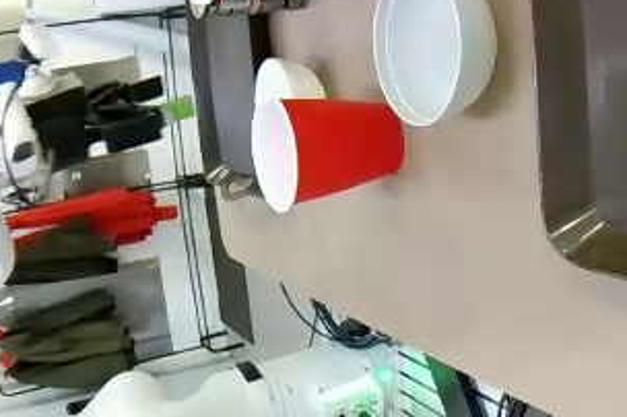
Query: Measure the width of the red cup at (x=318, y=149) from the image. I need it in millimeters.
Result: 77
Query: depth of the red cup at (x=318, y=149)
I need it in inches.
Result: 22.4
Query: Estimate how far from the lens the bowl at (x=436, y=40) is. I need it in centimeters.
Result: 53.7
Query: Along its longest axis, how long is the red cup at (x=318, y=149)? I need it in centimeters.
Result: 12.9
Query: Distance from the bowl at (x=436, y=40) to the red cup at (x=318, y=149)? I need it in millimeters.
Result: 123
